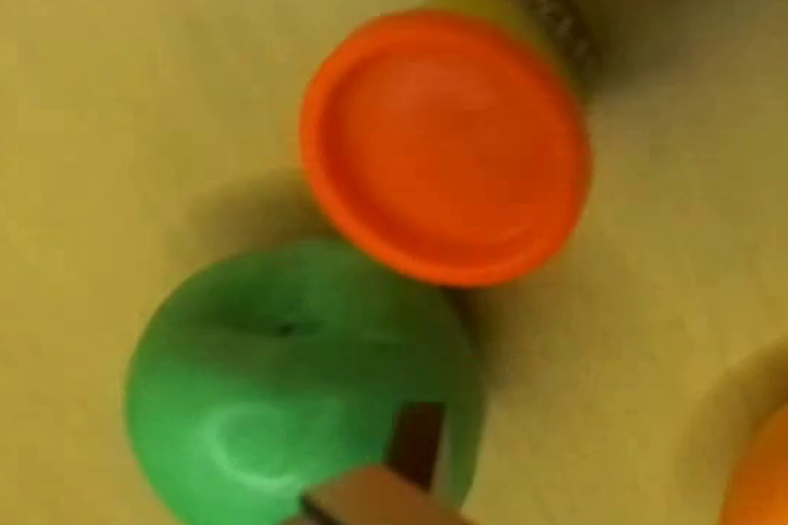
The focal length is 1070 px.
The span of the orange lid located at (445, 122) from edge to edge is 5.1 cm.
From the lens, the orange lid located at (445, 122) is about 18.1 cm away.
